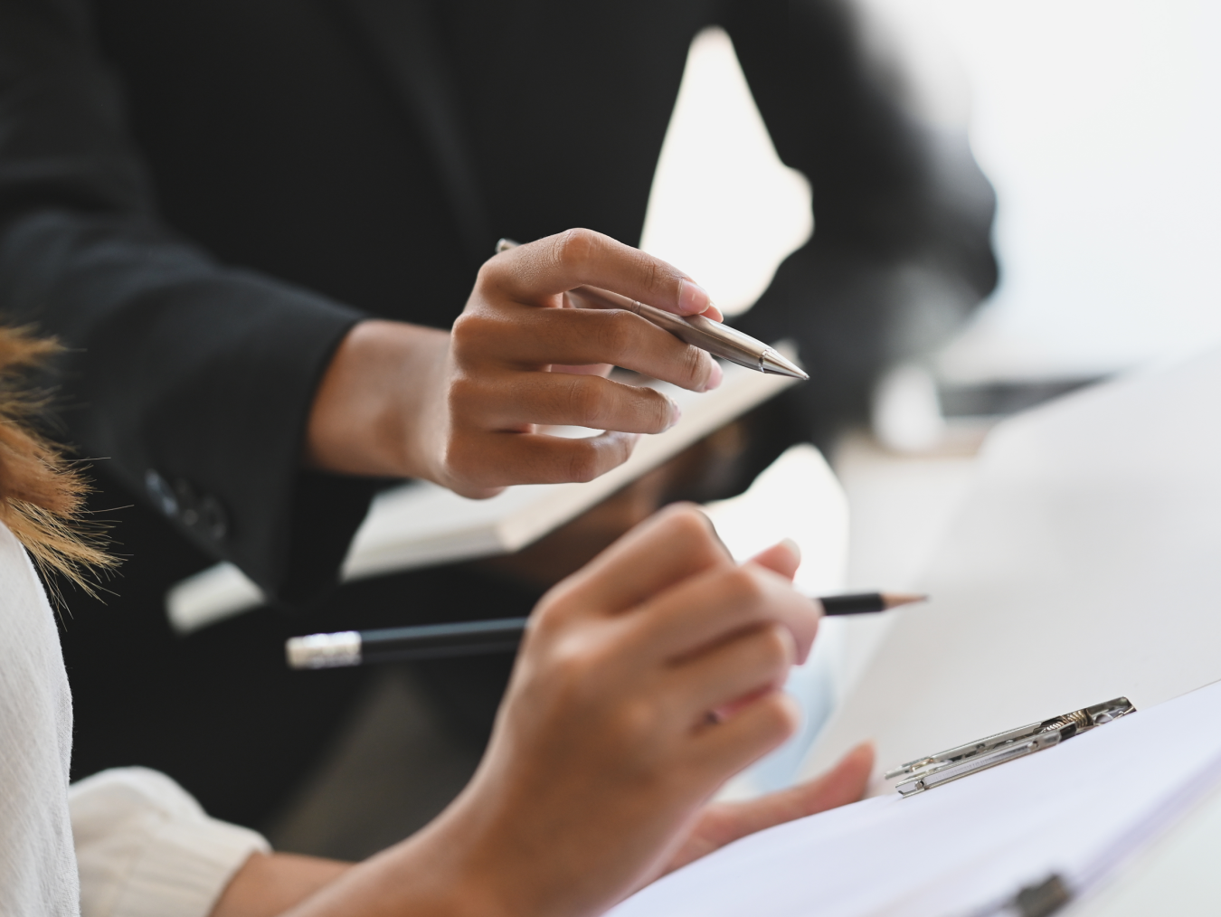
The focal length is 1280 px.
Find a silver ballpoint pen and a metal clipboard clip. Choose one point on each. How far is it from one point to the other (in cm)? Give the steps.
Silver ballpoint pen: pixel (691, 330), depth ≈ 38.2 cm
Metal clipboard clip: pixel (1003, 746), depth ≈ 40.2 cm
Gap across the image ≈ 16.2 cm
Depth gap = 40.2 − 38.2 = 2.0 cm
Total distance = √(gap across the image² + depth gap²) = √(16.2² + 2.0²) = 16.3 cm
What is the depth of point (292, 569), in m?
0.565
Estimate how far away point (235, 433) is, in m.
0.555
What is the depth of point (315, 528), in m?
0.566
